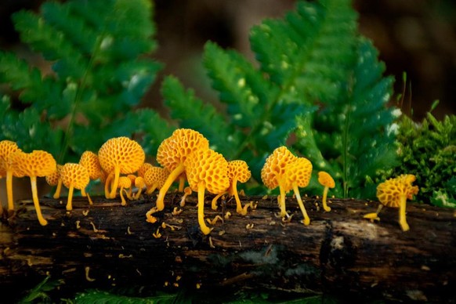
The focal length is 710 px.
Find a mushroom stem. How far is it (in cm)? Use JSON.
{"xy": [202, 209], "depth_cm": 21.6}
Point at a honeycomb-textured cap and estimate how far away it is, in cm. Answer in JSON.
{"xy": [179, 147], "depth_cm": 21.4}
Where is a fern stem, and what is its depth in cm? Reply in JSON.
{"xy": [77, 101], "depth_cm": 29.0}
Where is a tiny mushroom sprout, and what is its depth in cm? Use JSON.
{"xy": [207, 178], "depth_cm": 21.2}
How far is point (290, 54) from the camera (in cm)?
27.7
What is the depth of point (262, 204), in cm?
22.3
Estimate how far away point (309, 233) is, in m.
0.213
